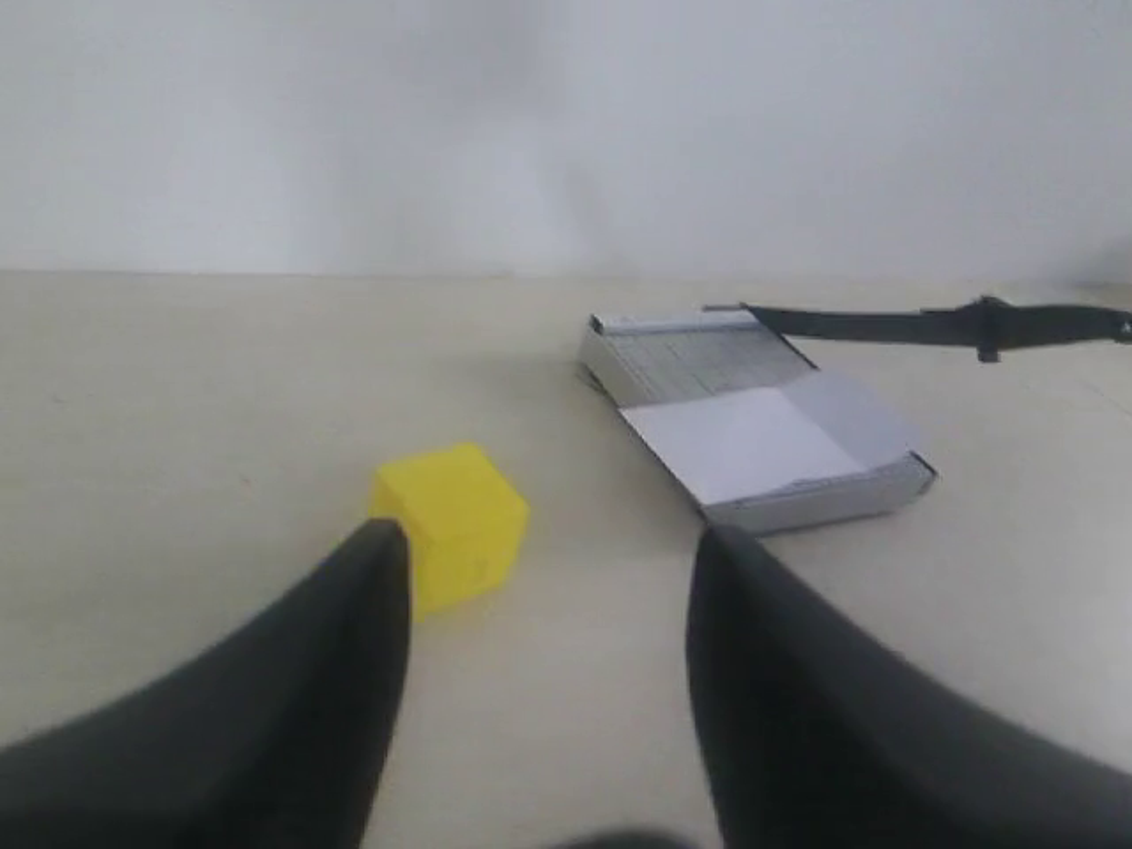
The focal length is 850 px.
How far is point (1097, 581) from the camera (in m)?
0.619
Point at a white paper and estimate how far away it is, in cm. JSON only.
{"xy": [752, 444], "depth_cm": 59.5}
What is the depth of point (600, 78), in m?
0.718
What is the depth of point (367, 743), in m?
0.096
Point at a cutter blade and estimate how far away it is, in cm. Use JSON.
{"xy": [885, 322], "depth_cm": 65.3}
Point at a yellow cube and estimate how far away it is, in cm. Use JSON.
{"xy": [455, 517], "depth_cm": 43.4}
